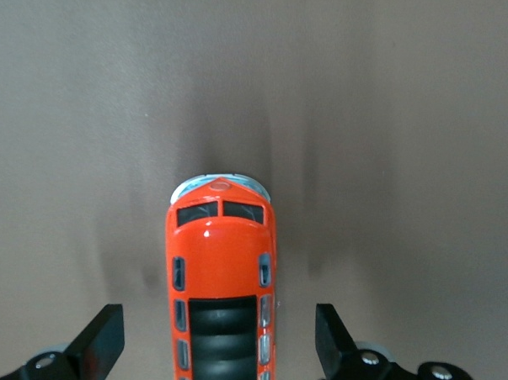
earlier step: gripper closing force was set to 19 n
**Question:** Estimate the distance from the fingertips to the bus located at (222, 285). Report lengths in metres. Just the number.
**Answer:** 0.044

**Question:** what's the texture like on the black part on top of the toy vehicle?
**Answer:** it has ridges or bands running across it.

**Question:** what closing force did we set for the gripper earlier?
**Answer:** it was set to 19 n.

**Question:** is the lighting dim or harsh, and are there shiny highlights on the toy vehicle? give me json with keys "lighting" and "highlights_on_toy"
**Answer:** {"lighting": "soft and a bit dim", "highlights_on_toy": true}

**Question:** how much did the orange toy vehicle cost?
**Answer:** i can't tell its price from a photo.

